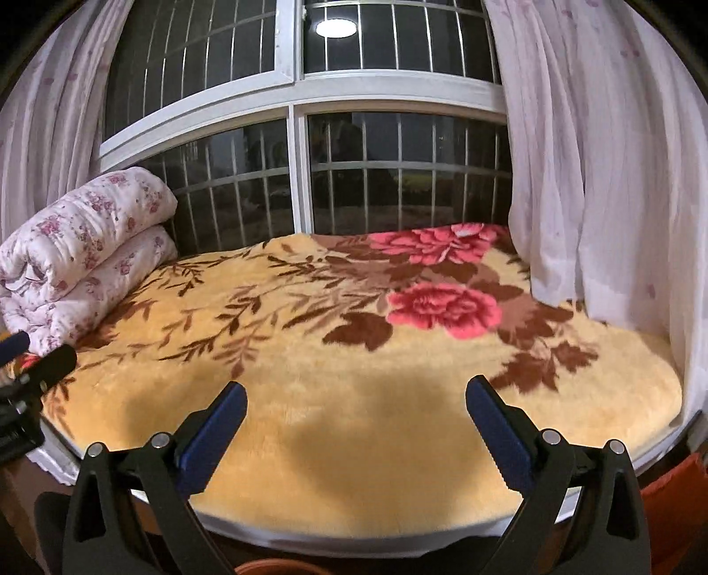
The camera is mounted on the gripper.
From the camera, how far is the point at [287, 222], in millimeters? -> 874
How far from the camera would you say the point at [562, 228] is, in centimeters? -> 43.1
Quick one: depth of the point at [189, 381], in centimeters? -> 29.5
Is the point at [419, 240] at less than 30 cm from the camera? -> no
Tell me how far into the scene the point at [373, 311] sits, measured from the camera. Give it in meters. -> 0.457
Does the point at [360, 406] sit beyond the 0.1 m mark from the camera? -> yes
